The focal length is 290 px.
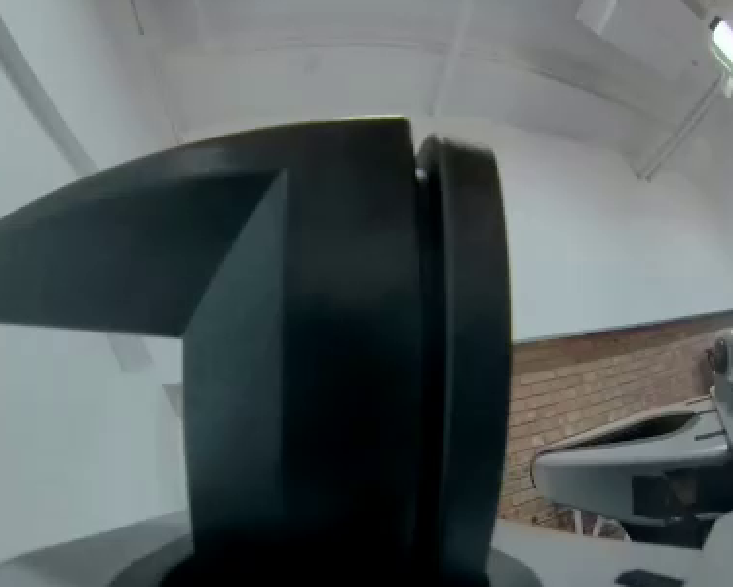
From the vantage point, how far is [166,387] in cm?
98.4

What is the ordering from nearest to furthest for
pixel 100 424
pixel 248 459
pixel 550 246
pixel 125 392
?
pixel 248 459, pixel 100 424, pixel 125 392, pixel 550 246

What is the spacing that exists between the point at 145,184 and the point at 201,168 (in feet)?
0.049

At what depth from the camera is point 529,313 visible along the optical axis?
151.0 centimetres

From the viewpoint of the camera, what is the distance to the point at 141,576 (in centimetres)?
3.4

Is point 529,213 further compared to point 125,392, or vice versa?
point 529,213

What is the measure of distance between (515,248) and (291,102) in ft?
5.518

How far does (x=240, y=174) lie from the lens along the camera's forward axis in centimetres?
5.7

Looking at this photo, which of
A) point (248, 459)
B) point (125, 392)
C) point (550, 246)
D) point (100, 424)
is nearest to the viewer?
point (248, 459)

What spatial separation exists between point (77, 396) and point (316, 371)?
3.567 ft

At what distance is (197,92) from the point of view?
5.095ft

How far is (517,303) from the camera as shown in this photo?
152.3 centimetres

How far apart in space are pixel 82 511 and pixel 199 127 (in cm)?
221.2

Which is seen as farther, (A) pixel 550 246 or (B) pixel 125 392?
(A) pixel 550 246

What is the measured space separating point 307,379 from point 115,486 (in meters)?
1.183

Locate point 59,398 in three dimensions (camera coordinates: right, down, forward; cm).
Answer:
(-88.3, 26.7, 53.4)

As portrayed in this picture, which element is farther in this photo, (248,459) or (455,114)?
(455,114)

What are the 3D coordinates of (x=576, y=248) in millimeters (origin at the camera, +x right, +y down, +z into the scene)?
(1336, -324, 1753)

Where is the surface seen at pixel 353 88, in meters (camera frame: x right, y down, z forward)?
(-0.046, -1.401, 1.872)

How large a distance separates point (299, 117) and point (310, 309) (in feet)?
7.492

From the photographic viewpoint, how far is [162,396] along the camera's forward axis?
94.2 cm

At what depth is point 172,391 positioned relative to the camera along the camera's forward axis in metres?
1.025

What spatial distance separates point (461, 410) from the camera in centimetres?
5.0
